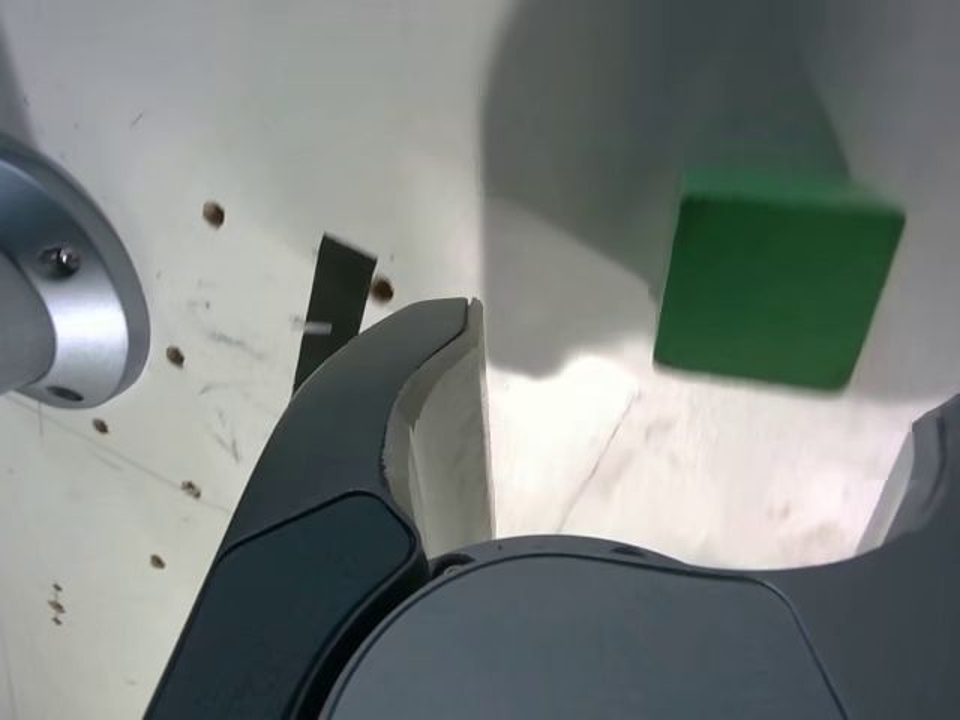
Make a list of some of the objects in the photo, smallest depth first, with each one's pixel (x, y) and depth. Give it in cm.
- green cube: [771, 278]; 12.0 cm
- black tape strip: [342, 275]; 19.6 cm

